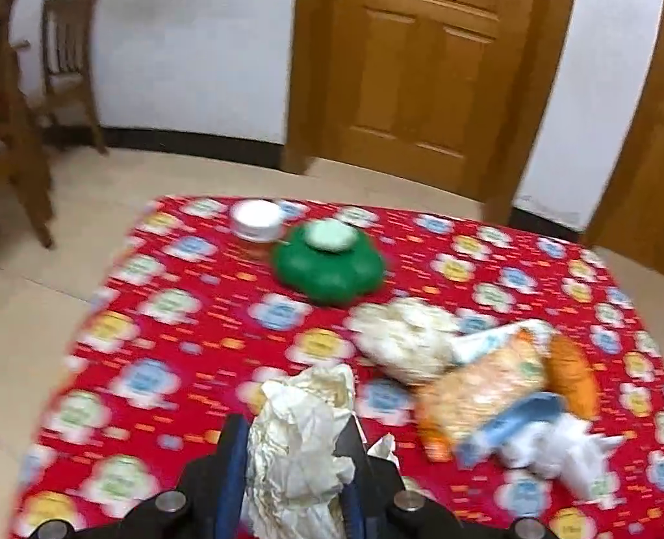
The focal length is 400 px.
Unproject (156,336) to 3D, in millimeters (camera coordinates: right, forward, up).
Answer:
(-126, 265, -46)

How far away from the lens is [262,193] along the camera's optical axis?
1.562m

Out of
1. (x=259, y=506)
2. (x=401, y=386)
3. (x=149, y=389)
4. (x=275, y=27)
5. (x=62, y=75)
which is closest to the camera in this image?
(x=259, y=506)

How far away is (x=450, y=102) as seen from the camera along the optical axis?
1.547 metres

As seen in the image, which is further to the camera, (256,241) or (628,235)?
(628,235)

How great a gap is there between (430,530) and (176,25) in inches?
72.43

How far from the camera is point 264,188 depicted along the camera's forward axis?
5.251ft

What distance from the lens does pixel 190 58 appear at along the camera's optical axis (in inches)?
58.03

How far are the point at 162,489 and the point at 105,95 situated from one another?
6.704 ft

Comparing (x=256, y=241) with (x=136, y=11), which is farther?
(x=136, y=11)

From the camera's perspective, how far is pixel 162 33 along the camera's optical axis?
1406mm

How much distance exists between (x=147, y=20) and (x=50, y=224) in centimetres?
97.6

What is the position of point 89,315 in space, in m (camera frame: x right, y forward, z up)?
(-0.188, 0.269, -0.031)

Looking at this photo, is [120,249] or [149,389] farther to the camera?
[120,249]

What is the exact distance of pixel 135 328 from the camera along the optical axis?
0.875 feet

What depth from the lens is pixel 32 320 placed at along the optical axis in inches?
36.24

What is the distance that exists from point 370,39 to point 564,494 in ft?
5.539

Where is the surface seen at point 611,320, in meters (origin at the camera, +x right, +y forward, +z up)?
(0.306, 0.356, -0.043)

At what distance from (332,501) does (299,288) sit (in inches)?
9.41

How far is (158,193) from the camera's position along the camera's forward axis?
1.498 metres

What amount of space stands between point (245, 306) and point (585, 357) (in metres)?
0.304

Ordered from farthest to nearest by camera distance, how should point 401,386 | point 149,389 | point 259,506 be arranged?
point 401,386
point 149,389
point 259,506

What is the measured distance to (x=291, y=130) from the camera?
1.590 metres
